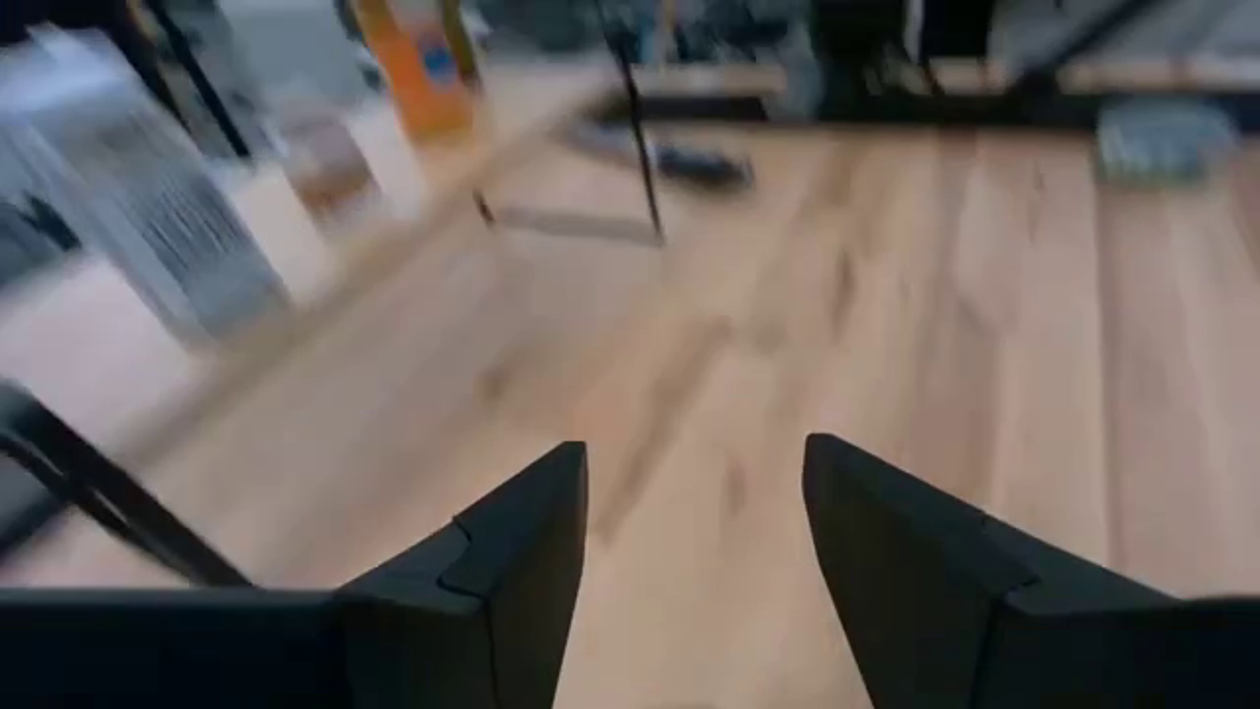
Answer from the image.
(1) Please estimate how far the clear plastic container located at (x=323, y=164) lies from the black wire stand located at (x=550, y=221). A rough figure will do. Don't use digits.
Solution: Thirty centimetres.
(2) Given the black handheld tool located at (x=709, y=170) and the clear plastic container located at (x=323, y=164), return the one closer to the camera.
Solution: The clear plastic container.
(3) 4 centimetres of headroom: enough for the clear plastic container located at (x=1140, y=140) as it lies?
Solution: Yep.
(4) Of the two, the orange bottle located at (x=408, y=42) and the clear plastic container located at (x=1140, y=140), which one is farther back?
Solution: The clear plastic container.
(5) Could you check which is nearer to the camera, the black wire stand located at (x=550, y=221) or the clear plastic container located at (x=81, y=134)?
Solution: The clear plastic container.
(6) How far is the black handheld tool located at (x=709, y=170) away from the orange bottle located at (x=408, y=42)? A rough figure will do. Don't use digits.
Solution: Thirty-one centimetres.
